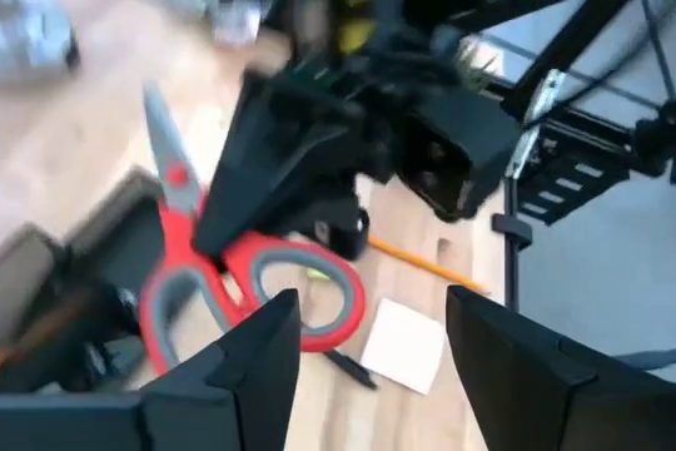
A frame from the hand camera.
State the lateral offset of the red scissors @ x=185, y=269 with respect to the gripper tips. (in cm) 6.8 cm to the left
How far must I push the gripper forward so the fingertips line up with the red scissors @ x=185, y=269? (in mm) 47 mm
